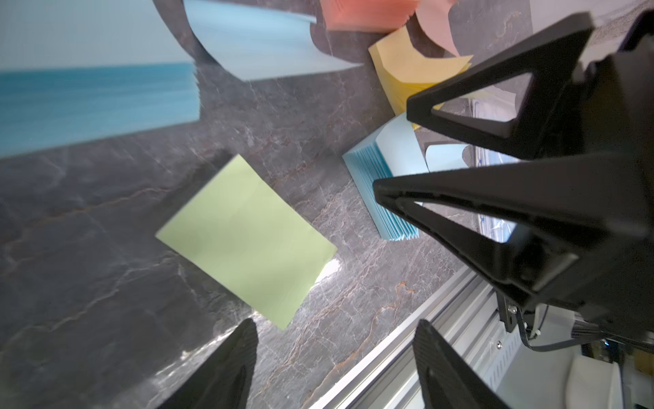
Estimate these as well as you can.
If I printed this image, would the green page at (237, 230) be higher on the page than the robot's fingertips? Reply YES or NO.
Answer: YES.
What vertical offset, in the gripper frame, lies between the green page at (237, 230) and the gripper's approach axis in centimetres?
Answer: It's 2.0 cm up.
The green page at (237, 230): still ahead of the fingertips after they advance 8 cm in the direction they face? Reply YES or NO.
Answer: NO
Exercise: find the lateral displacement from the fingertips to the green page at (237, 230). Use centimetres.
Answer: 5.1 cm to the left or so.
